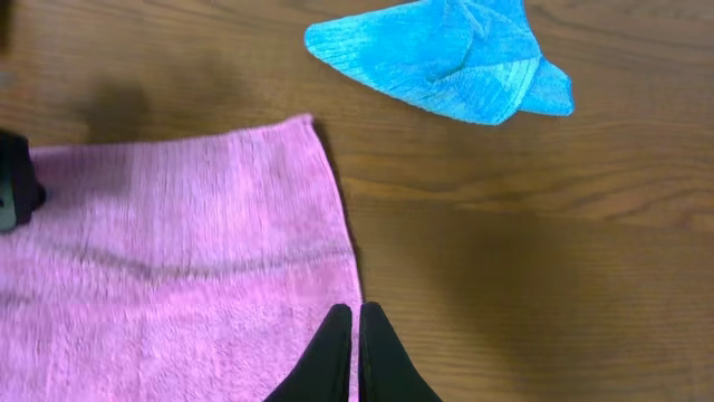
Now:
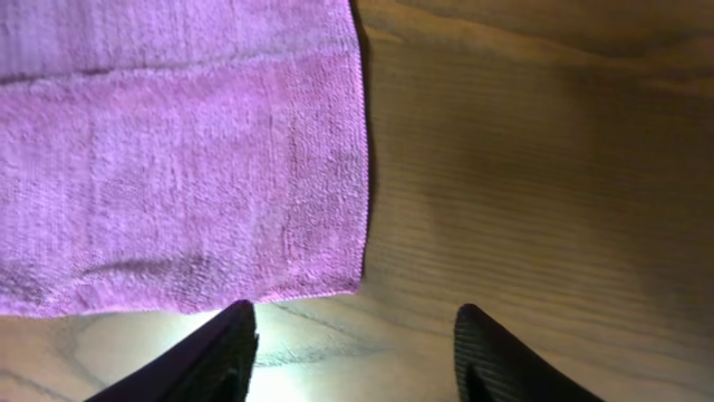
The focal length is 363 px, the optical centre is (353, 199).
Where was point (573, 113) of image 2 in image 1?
[422, 229]
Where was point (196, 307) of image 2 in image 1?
out of view
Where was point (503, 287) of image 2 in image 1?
hidden
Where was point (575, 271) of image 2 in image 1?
[442, 338]
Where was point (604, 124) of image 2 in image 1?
[442, 234]
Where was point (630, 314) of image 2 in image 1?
[486, 363]
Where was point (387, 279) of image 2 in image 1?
hidden
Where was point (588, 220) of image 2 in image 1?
[444, 299]
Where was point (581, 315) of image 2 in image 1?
[453, 370]
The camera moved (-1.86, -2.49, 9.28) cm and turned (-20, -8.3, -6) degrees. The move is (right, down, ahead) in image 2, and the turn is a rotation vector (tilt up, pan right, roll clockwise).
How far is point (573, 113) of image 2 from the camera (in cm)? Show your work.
In image 1: (422, 229)
Lens distortion: small
With the camera's turn undone = (422, 229) rotated by (20, 8.3, 6) degrees = (485, 109)
Shift in x = 485 - 573 = -88 px
Pixels from centre = 485 - 353 = 132 px
Depth = (focal length * move right - pixels from centre * move ahead) / shift = (363 * (-1.86) - 132 * 9.28) / (-88) = (-675.18 - 1224.96) / (-88) = -1900.14 / (-88) = 21.6 cm
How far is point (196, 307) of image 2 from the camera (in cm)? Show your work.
In image 1: out of view, so can't triangulate
Depth by eye: about 21.6 cm
